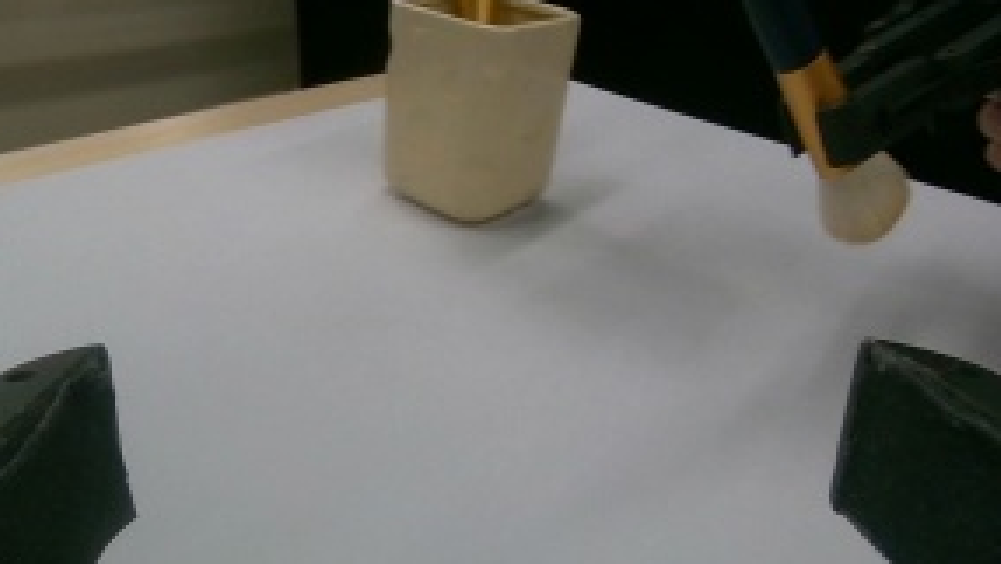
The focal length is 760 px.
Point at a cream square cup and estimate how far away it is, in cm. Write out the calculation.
Pixel: (477, 75)
Opposite edges: (464, 218), (483, 26)
Apparent size = sqrt((483 - 464)**2 + (218 - 26)**2) = 193 px
Actual size ~ 10.0 cm
Depth = focal length * actual size / apparent size = 760 * 10.0 / 193 = 39.4 cm
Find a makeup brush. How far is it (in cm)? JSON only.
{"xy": [862, 190], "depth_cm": 27.4}
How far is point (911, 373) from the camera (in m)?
0.08
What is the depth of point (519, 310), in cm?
35.8
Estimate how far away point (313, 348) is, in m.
0.32
